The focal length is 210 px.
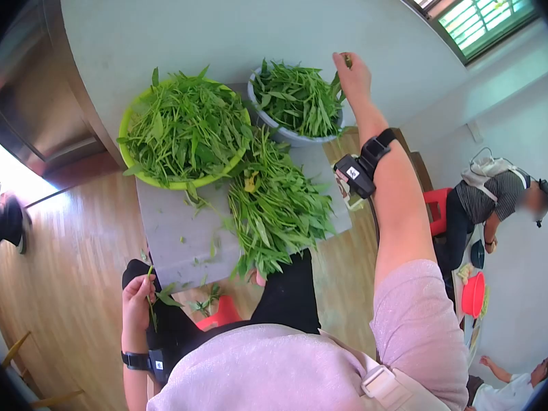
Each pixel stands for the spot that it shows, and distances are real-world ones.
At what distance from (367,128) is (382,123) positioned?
28mm

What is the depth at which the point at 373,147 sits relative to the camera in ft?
0.919

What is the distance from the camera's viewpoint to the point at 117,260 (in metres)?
0.719

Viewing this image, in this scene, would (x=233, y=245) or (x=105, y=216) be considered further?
(x=105, y=216)

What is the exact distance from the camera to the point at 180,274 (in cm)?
43.3

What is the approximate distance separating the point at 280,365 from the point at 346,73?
45.3 cm

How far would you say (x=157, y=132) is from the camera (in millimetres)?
323

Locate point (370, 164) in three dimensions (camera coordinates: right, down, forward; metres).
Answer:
(0.145, -0.062, 0.289)

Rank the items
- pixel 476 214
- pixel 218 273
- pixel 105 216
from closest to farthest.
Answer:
pixel 218 273
pixel 105 216
pixel 476 214

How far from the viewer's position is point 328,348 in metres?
0.196

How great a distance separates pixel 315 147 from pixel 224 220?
0.374 metres

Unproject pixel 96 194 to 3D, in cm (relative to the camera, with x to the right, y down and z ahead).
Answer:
(-83.4, -4.5, 72.6)

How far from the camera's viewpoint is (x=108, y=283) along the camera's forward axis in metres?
0.651

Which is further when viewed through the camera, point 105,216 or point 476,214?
point 476,214

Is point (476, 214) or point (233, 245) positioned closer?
point (233, 245)

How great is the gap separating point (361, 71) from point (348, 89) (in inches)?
1.89

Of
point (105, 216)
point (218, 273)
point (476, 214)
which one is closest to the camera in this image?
point (218, 273)

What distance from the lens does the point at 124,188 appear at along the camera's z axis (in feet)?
2.750

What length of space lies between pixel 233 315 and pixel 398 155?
2.621 ft

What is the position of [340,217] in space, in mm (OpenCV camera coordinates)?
(201, 37, 623)

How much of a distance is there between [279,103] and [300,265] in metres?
0.423

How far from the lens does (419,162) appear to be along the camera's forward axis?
5.452 feet

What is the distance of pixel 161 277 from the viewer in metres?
0.417
